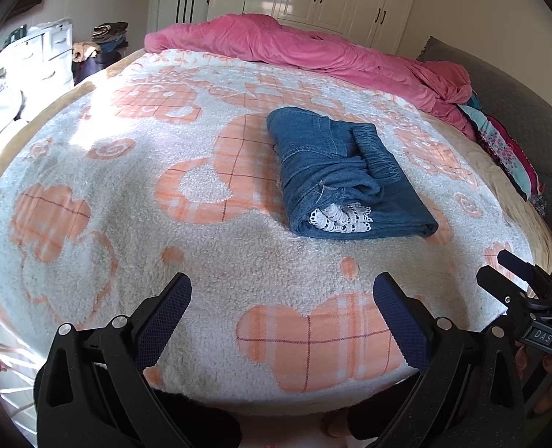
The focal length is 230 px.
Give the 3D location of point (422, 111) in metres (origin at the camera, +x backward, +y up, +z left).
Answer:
(-0.749, 0.489, -0.645)

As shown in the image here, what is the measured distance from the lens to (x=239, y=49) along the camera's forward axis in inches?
24.11

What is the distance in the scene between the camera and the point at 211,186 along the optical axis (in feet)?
0.706

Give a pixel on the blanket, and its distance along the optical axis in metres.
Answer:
(98,127), 0.248 metres

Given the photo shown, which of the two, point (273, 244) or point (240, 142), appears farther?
point (240, 142)

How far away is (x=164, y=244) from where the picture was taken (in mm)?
167

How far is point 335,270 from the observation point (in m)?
0.186

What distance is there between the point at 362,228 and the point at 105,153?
1.039ft

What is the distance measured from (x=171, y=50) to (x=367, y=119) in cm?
60.3

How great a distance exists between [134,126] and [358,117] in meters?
0.432

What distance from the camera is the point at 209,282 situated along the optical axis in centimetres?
15.9

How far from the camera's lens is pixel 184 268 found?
0.526 ft

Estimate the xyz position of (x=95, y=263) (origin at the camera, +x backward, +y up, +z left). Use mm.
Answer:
(-139, -34, 147)

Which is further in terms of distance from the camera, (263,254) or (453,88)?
(453,88)

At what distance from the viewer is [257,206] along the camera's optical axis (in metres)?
0.210

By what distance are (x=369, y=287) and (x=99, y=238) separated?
0.239 meters

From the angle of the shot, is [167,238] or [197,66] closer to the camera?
[167,238]

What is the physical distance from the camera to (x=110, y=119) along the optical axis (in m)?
0.265
